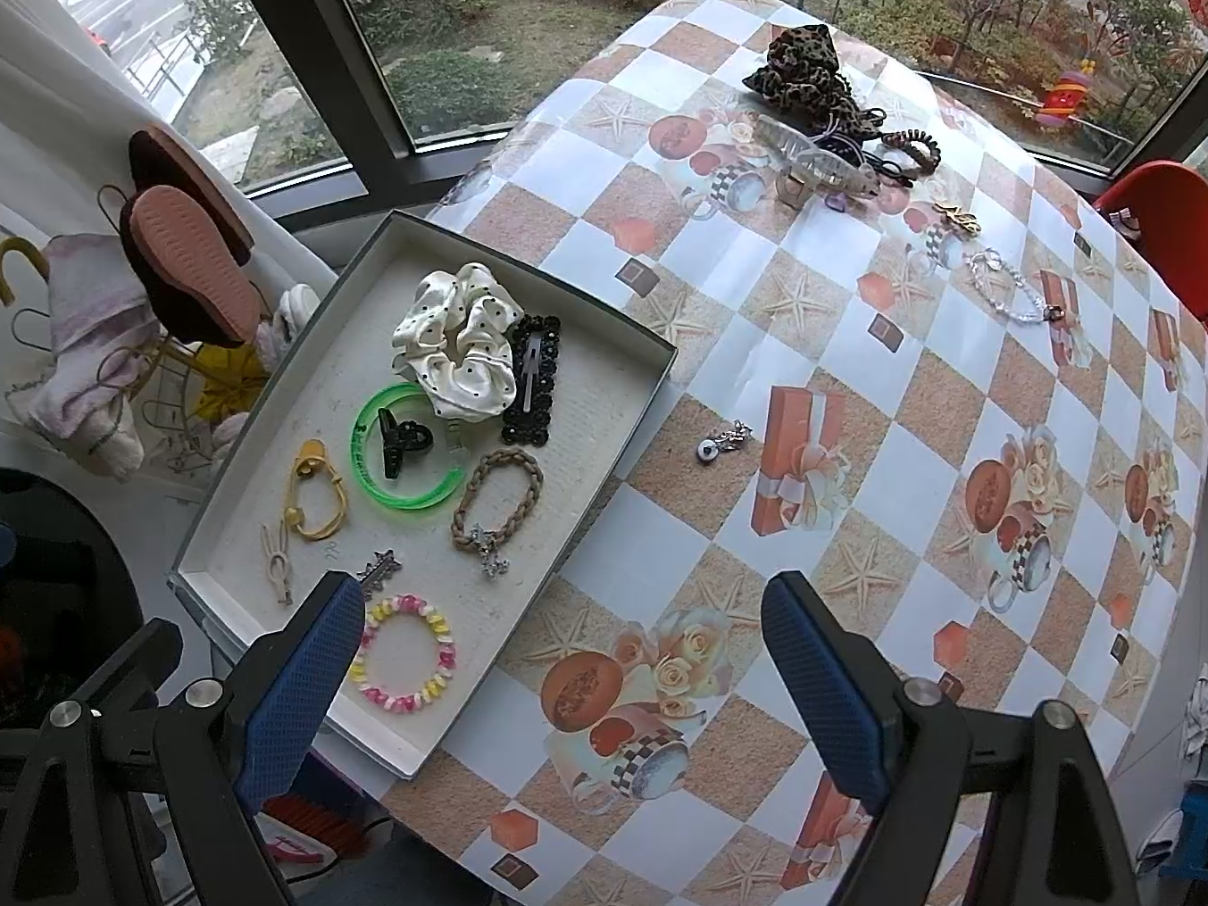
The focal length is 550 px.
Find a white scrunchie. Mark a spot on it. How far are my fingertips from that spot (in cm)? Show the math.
Where the fingertips would meet: at (565, 582), depth ≈ 12.9 cm
White scrunchie: at (468, 311), depth ≈ 31.8 cm
Ahead = object depth − fingertip depth = 31.8 − 12.9 = 18.9 cm
Right of the fingertips ≈ -5.6 cm
Down from the fingertips ≈ -10.8 cm
Total distance = √(ahead² + right² + down²) = √(18.9² + (-5.6)² + (-10.8)²) = 22.5 cm
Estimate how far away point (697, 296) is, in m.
0.347
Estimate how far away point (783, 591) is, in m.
0.106
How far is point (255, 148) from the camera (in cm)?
134.2
